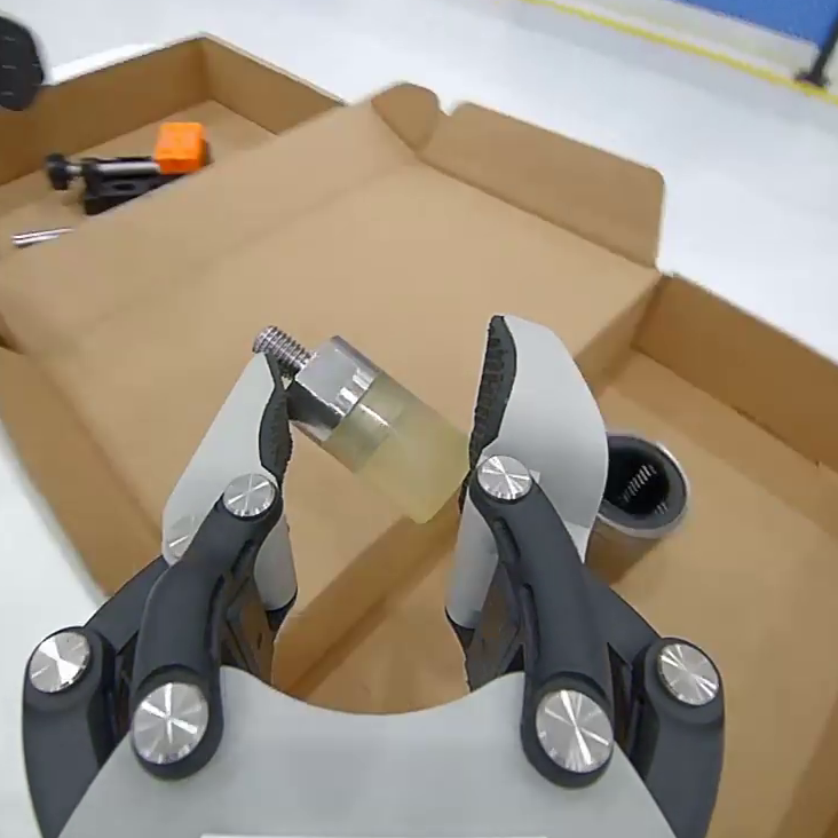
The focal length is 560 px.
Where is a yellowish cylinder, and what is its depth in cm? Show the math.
Position in the image: (392, 444)
Edge pixels: (327, 451), (388, 374)
Size in the image = √((388 - 327)² + (451 - 374)²) = 98 px
Actual size ≈ 2.2 cm
Depth = focal length · actual size / size in the image = 560 · 2.2 / 98 = 12.6 cm
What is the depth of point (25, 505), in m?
0.300
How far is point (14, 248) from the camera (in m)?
0.435
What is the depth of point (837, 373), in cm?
28.7
